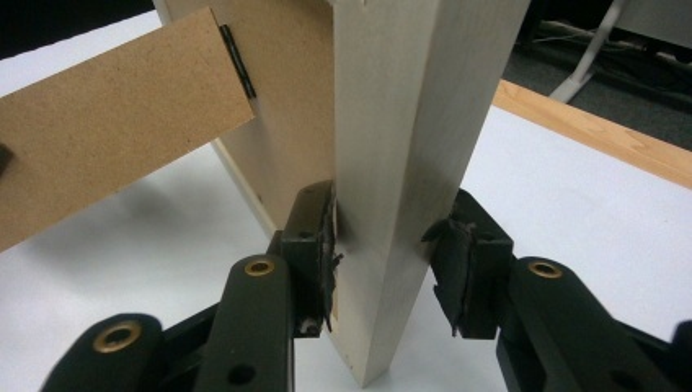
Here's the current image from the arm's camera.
> Tell me the distance between the surface at [632, 345] and the strut at [387, 162]. No need to be exact.
Close to 0.05 m.
> From the camera's point of view, which is nearer: the surface at [609, 20] or the strut at [387, 162]?
The strut at [387, 162] is in front.
> Report the point-to-point distance between the surface at [482, 260] and the surface at [609, 20]. No need to be exact.
I'd say 1.59 m.
